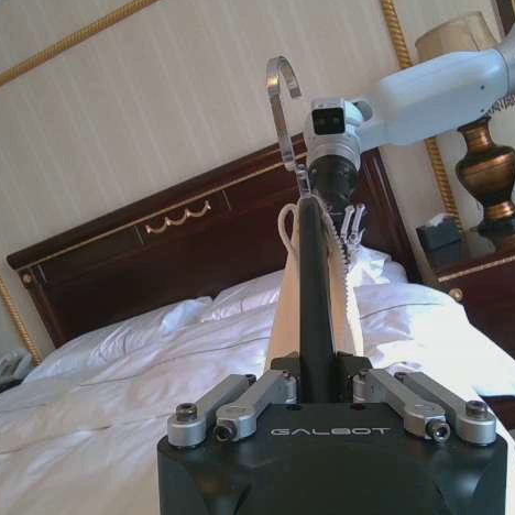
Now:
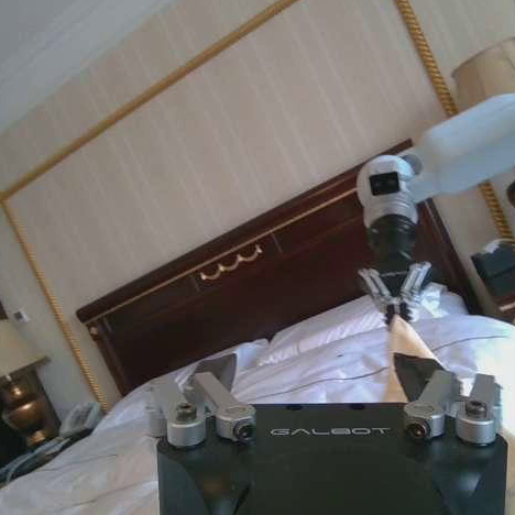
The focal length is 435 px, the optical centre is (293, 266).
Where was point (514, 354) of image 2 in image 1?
[446, 321]
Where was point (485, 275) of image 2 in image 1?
[428, 247]
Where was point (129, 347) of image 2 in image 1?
[65, 297]
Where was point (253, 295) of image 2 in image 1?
[199, 251]
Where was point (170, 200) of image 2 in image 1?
[116, 146]
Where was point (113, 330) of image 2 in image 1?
[49, 279]
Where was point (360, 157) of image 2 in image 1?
hidden
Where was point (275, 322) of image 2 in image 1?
[220, 281]
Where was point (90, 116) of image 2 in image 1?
[29, 42]
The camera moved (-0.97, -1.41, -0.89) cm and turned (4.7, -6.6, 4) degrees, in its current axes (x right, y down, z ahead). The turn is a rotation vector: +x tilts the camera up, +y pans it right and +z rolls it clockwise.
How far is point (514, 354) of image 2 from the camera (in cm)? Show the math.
Match in image 1: (446, 321)
Lens distortion: small
With the camera's turn undone = (446, 321) rotated by (-4.7, 6.6, -4) degrees = (513, 348)
Disparity in y = 348 - 354 = -6 px, too small to triangulate
Estimated depth ≈ 85.4 cm
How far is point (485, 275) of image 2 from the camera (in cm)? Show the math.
Match in image 1: (428, 247)
Lens distortion: small
With the camera's turn undone = (428, 247) rotated by (-4.7, 6.6, -4) degrees = (485, 271)
Disparity in y = 271 - 275 = -4 px, too small to triangulate
Estimated depth ≈ 161.6 cm
